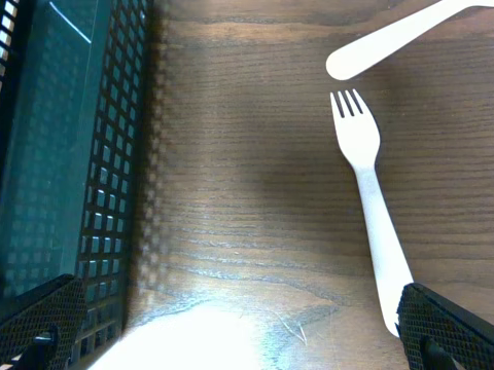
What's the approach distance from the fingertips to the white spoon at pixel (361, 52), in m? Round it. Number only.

0.18

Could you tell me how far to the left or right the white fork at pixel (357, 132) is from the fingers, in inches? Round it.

3 right

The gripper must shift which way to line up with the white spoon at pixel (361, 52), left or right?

right

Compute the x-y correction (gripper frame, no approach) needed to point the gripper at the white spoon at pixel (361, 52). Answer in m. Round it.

0.08 right, then 0.06 up

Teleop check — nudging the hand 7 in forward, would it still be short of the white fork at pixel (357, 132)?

no

